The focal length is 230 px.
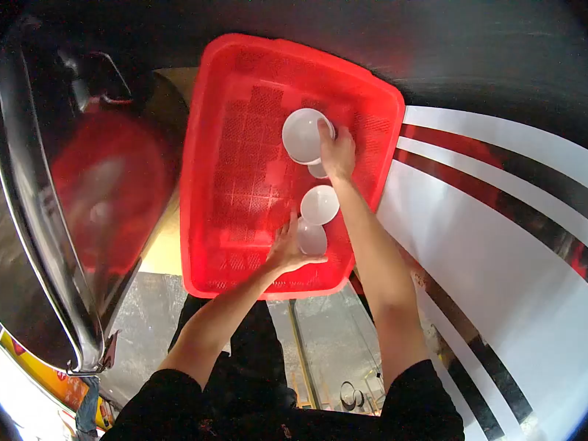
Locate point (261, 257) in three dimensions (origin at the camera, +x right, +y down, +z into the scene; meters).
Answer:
(-0.093, 0.103, 0.626)

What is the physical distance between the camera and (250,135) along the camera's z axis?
50.9 cm

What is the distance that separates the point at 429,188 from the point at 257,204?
1.367ft

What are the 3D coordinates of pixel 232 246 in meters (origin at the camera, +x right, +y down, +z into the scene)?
(-0.169, 0.070, 0.600)

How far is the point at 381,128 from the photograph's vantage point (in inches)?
17.84

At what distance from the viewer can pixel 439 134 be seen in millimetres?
337

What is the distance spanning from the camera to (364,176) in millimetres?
502

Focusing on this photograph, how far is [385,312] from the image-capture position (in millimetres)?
295

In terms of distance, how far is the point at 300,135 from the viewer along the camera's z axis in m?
0.51

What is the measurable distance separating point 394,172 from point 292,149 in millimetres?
243

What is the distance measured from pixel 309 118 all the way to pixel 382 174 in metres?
0.21

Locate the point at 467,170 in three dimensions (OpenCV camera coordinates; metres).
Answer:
(0.280, -0.083, 0.280)

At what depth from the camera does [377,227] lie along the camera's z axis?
353 millimetres

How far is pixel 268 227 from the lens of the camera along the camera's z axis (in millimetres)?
623

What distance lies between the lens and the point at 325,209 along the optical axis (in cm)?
63.1

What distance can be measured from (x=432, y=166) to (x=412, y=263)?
0.626ft
